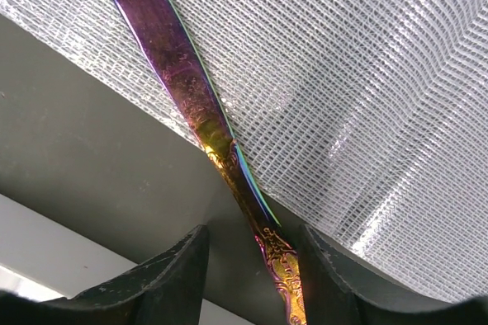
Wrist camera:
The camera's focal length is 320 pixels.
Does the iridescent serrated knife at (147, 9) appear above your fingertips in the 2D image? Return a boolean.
True.
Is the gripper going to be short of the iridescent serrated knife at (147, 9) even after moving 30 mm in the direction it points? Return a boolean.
true
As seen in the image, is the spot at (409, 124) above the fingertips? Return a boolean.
True.
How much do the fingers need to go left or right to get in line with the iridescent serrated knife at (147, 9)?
Around 39 mm left.
